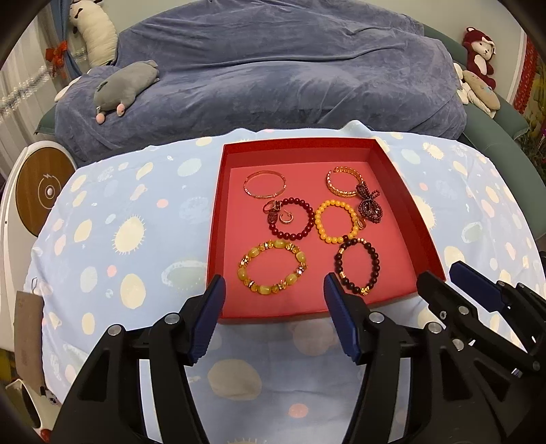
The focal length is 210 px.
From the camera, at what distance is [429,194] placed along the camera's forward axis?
0.954ft

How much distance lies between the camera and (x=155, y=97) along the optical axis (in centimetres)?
70.6

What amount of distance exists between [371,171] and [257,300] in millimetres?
266

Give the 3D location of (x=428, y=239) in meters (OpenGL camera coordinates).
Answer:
(0.177, -0.020, -0.193)

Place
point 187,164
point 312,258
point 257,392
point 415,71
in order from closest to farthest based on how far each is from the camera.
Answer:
1. point 257,392
2. point 312,258
3. point 187,164
4. point 415,71

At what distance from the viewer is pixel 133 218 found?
28.0cm

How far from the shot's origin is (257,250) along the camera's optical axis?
239 mm

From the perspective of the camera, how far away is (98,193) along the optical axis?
0.323 meters

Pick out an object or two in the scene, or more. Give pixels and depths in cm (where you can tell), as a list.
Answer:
- red tray (407, 222): 23.2 cm
- yellow beaded bracelet (337, 221)
- dark beaded bracelet (357, 265)

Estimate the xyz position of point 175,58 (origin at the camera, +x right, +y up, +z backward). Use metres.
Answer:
(-0.583, 0.971, -0.860)

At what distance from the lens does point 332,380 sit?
16.0 cm

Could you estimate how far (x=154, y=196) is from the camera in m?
0.302

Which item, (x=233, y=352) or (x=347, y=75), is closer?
(x=233, y=352)

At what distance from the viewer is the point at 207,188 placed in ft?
1.011

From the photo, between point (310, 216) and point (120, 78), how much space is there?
1077 mm

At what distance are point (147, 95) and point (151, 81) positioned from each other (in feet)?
0.651

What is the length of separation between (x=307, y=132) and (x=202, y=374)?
1.379 ft

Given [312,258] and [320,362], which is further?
[312,258]
